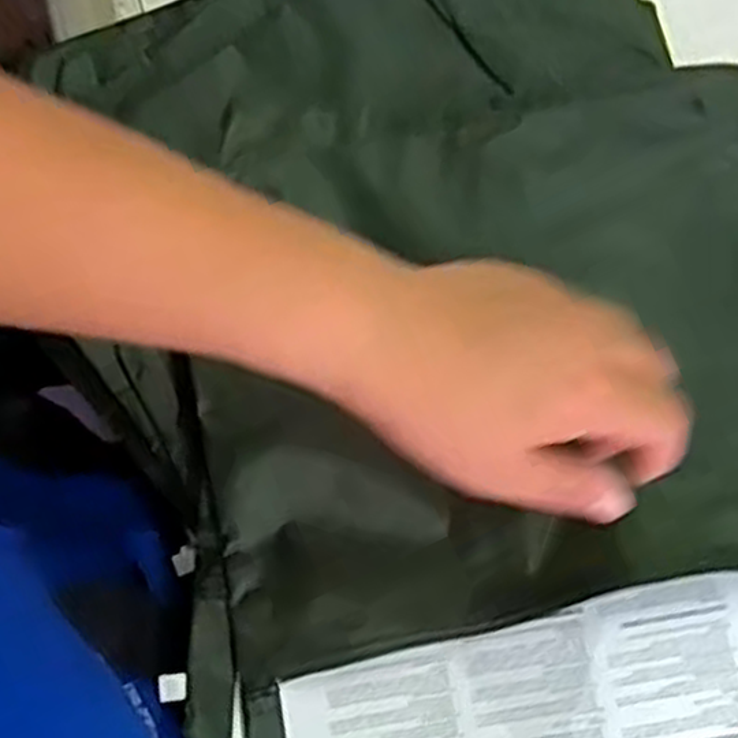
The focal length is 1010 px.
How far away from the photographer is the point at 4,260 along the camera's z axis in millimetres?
326

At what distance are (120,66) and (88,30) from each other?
0.038 metres

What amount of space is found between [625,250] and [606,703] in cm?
20.0

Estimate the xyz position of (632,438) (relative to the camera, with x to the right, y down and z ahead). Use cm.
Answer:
(9.4, 2.5, 35.3)

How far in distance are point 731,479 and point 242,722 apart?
0.230 m

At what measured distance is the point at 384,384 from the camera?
1.087 ft

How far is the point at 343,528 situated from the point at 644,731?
0.496ft

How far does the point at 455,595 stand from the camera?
41.7cm

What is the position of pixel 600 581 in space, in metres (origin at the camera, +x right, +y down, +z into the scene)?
(0.095, 0.087, 0.400)

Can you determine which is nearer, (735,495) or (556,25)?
(735,495)

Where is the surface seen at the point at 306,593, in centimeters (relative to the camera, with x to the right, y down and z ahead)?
(-2.5, 9.5, 42.2)

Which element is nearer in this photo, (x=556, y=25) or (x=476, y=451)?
(x=476, y=451)

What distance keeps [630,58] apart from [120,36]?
261mm

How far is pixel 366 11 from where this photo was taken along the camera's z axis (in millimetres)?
519

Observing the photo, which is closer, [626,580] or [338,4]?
[626,580]

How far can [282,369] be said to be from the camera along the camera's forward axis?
0.335 metres

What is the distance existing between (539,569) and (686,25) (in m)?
0.311

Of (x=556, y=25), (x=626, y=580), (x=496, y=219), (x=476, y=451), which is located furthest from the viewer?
(x=556, y=25)

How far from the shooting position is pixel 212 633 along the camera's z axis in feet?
1.389

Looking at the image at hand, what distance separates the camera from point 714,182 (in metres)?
0.453

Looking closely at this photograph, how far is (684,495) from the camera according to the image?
1.389 ft

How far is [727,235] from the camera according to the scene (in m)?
0.451

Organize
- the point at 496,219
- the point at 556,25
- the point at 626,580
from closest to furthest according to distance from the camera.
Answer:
the point at 626,580
the point at 496,219
the point at 556,25
